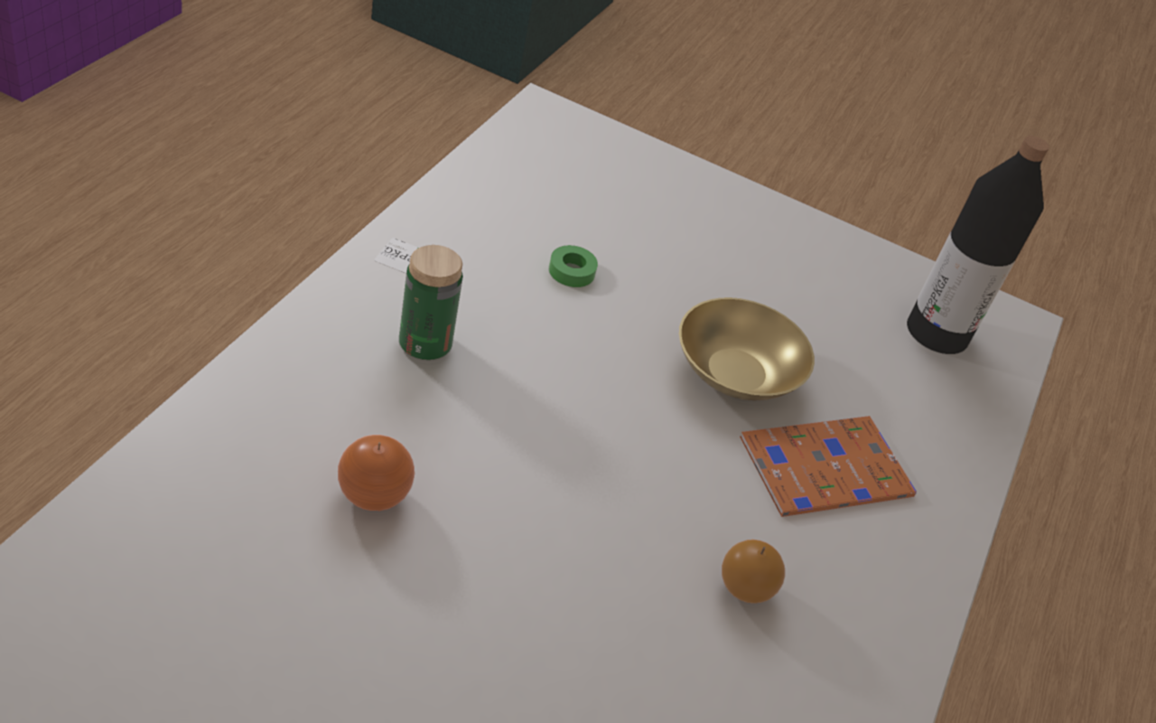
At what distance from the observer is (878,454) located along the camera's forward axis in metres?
1.499

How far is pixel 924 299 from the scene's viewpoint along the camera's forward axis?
1.652m

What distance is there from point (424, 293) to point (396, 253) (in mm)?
223

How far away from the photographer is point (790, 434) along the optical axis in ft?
4.906

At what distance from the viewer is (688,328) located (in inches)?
61.47

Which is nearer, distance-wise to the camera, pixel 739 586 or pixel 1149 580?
pixel 739 586

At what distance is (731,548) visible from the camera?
130.9 cm

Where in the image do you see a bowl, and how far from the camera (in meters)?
[745, 348], 1.597 meters

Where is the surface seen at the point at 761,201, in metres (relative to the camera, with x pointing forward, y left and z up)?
(1.846, -0.271, 0.237)

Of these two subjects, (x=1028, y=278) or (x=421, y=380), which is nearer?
(x=421, y=380)

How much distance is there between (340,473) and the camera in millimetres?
1283

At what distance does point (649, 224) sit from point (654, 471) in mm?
457

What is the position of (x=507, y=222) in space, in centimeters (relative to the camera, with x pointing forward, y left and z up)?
(169.9, 9.6, 18.8)

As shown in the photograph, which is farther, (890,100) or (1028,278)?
(890,100)

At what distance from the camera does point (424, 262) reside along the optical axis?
1.406 m

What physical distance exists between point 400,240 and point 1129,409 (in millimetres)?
2152

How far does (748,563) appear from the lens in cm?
128.1

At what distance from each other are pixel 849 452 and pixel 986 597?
123.5 cm
